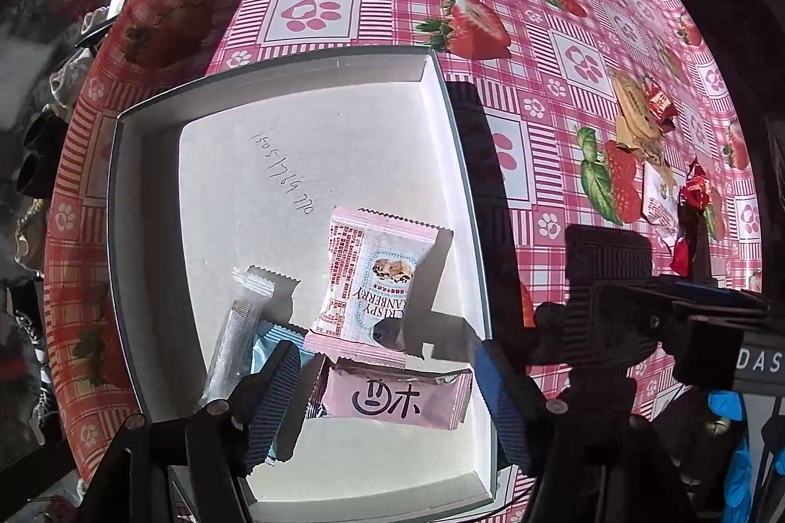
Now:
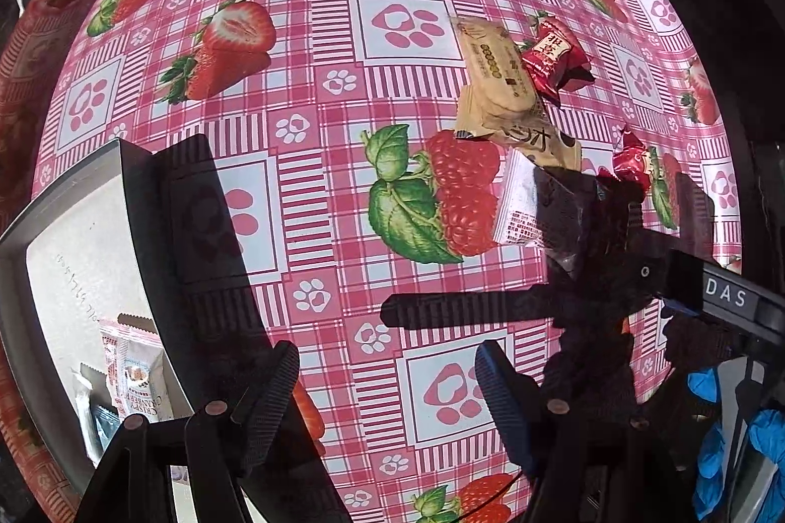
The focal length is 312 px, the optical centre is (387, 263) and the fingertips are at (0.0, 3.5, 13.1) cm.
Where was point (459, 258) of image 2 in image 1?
[621, 223]
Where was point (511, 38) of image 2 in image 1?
[640, 90]
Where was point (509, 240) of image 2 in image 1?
[649, 215]
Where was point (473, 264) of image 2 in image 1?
[626, 229]
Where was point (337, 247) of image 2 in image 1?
[565, 195]
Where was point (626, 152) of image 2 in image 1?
[695, 178]
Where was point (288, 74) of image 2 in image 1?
[524, 69]
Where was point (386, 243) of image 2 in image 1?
[590, 201]
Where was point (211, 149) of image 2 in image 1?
[480, 97]
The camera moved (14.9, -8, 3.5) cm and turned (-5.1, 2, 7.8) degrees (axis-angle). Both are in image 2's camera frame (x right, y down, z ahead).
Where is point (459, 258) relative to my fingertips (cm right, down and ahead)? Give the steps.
Match in image 1: (621, 223)
Lens distortion: too large to triangulate
Estimated depth ≈ 18.5 cm
Right of the camera = (x - centre x) × depth / focal length = (459 - 387) × 18.5 / 312 = 4.3 cm
Down from the camera = (y - centre y) × depth / focal length = (258 - 263) × 18.5 / 312 = -0.3 cm
From the fingertips = (right, down, depth) - fingertips = (4.3, -0.3, 18.5) - (0.0, 3.5, 13.1) = (4.3, -3.8, 5.4) cm
Between the fingers? no
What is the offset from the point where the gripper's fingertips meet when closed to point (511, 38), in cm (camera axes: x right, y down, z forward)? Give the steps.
Match in image 1: (640, 90)
Lens distortion: too large to triangulate
Estimated depth ≈ 16.4 cm
Right of the camera ≈ 8.7 cm
Down from the camera ≈ -15.9 cm
From the fingertips = (right, down, depth) - fingertips = (8.7, -15.9, 16.4) - (0.0, 3.5, 13.1) = (8.7, -19.4, 3.3) cm
Between the fingers? no
